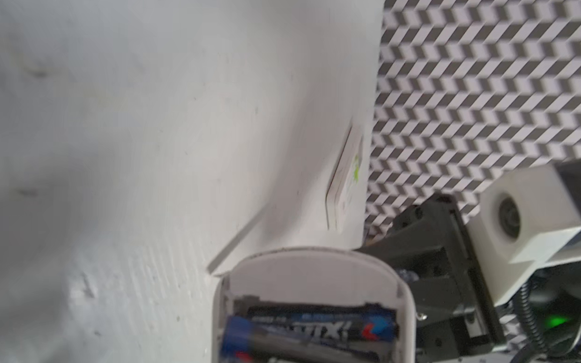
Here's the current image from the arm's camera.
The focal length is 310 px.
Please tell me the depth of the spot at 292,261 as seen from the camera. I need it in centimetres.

8.5

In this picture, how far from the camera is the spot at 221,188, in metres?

0.153

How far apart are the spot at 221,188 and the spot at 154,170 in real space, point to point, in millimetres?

44

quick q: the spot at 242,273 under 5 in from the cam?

Yes

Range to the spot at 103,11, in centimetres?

9.5

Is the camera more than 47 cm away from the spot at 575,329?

No

